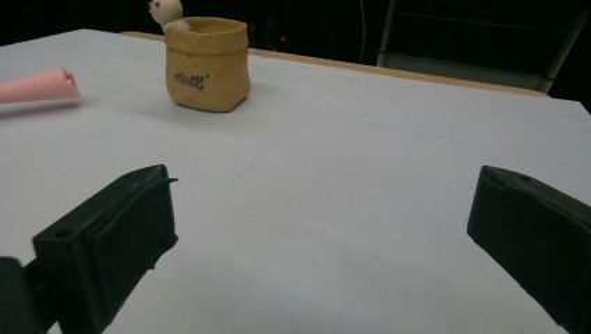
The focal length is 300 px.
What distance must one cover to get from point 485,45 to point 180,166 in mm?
1683

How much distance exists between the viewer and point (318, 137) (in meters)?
0.272

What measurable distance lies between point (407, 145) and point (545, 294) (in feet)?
0.679

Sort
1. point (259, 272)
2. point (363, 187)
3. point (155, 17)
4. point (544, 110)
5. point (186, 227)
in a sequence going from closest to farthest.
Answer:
1. point (259, 272)
2. point (186, 227)
3. point (363, 187)
4. point (155, 17)
5. point (544, 110)

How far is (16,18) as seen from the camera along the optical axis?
1.018 m

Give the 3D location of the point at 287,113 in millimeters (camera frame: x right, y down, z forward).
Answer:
(-7, -54, 310)

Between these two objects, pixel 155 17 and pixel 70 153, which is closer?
pixel 70 153

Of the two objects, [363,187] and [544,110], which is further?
[544,110]

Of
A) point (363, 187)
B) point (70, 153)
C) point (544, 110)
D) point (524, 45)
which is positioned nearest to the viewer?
point (363, 187)

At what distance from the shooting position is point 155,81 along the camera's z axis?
37.1 cm

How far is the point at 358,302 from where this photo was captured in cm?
14.7

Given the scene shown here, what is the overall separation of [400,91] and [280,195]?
237 mm

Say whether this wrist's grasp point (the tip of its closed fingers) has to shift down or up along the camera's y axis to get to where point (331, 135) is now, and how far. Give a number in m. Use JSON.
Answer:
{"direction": "up", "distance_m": 0.035}

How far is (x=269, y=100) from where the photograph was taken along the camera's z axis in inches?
13.17

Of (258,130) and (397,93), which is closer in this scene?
(258,130)

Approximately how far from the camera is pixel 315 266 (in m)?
0.163

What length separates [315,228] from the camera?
0.606 ft

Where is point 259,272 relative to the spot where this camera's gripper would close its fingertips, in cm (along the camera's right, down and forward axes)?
(-2.7, 4.9, 4.7)

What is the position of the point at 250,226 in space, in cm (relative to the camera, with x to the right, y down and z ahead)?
(-2.7, 3.6, 18.4)

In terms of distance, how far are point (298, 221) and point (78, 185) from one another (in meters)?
0.156

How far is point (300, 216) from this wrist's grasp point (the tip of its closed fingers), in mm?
84

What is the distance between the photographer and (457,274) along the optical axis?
6.35 inches

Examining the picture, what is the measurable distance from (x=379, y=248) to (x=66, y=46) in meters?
0.567

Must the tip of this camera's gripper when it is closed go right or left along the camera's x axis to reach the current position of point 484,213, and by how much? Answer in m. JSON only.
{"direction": "right", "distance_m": 0.043}

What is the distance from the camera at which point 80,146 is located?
249mm

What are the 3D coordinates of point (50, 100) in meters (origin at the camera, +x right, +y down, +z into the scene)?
(-0.259, -0.070, 0.318)

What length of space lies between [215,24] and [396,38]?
1.516 metres
